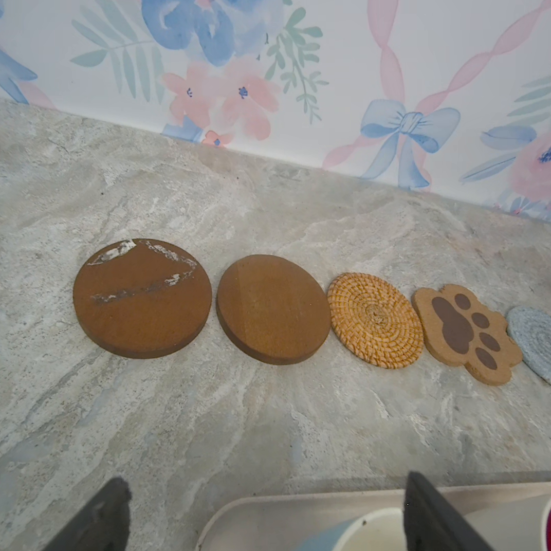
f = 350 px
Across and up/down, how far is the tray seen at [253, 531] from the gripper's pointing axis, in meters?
left by 0.003; down by 0.131
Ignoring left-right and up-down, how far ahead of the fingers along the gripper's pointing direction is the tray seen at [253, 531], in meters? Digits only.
0.070
